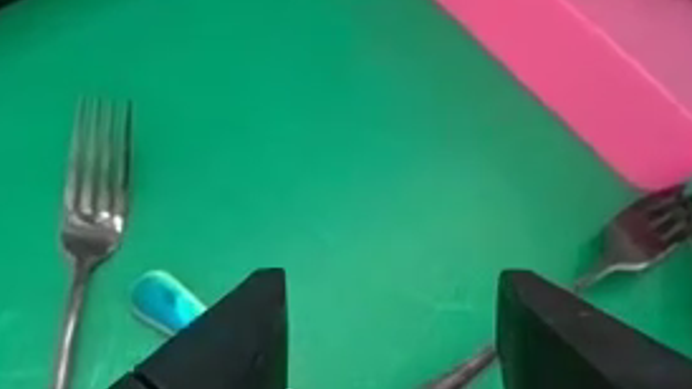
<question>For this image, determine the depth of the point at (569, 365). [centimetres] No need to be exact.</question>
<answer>8 centimetres</answer>
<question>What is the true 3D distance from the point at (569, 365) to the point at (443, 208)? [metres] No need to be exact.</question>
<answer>0.28 metres</answer>
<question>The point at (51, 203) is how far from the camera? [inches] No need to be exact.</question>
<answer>13 inches</answer>
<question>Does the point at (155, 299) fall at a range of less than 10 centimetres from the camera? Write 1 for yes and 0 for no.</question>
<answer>0</answer>
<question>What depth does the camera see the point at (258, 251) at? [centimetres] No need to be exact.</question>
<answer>34 centimetres</answer>
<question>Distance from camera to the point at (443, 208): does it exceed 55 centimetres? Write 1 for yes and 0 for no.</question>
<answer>0</answer>
